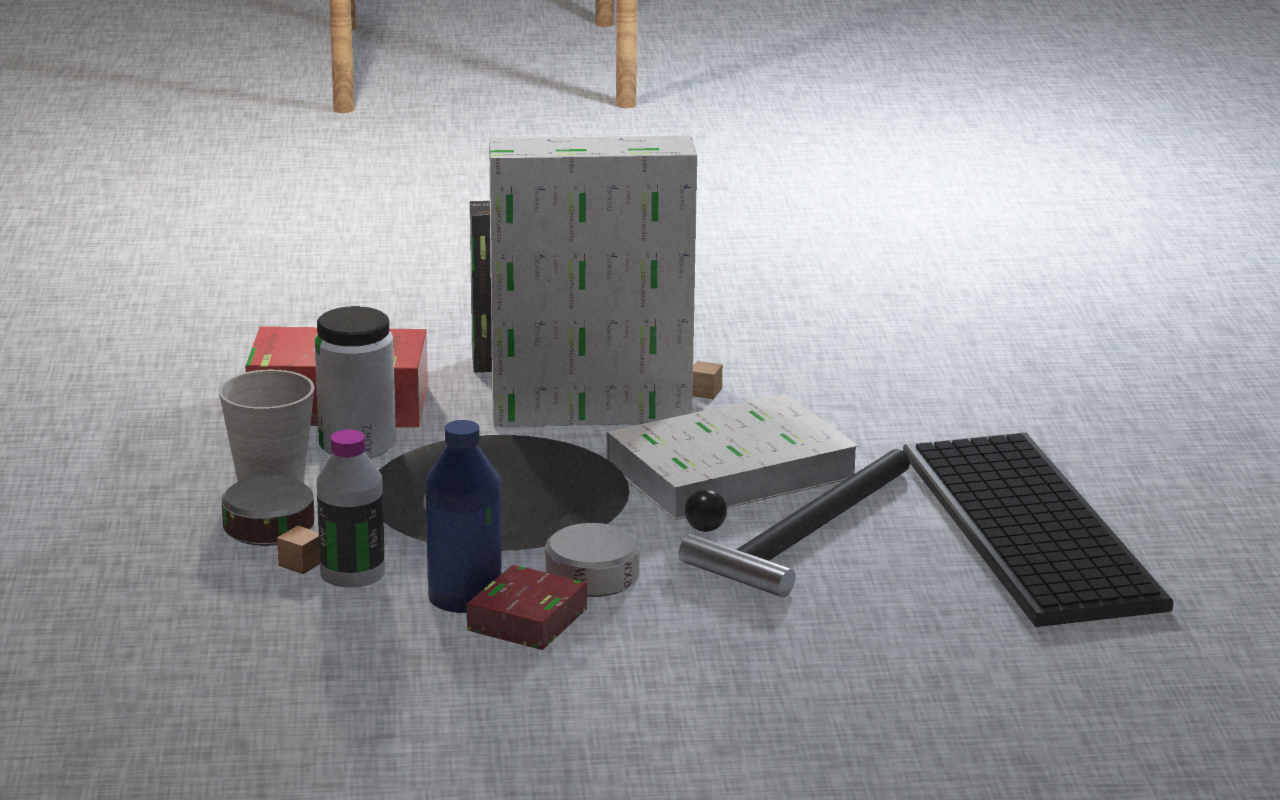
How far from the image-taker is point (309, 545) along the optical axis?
2.476 m

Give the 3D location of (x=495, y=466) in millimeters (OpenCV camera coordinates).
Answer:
(-141, 65, 2676)

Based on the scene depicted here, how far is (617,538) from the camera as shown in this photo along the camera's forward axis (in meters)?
2.473

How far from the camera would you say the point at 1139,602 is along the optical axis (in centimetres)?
241.9

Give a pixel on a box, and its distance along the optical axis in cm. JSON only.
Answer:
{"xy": [527, 607], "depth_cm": 236.9}

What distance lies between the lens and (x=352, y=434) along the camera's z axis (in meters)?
2.431

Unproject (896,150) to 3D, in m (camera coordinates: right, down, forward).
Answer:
(0.332, -0.323, 3.555)

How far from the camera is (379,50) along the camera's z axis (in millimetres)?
3926

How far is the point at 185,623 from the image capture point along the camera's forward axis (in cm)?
239.3

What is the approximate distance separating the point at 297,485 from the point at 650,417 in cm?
39.8

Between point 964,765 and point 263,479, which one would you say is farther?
point 263,479

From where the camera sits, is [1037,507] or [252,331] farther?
[252,331]

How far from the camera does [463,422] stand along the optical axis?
7.827 feet

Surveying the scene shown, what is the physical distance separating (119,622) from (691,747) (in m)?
0.534

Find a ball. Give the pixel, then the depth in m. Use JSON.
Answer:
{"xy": [705, 510], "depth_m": 2.540}

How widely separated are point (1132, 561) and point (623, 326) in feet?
1.868

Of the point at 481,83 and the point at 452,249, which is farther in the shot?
the point at 481,83

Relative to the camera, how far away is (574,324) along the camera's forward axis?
272.8 cm

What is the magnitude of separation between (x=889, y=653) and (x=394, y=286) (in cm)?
96.3
